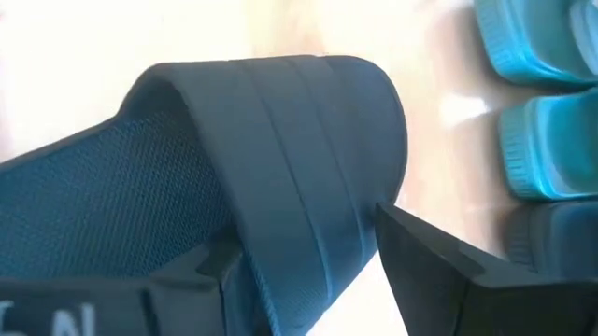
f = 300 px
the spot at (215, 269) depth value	6.1 centimeters
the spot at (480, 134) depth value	23.3 centimeters
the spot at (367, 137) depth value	12.3 centimeters
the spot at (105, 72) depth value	12.3 centimeters
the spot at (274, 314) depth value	8.1 centimeters
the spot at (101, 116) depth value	12.0 centimeters
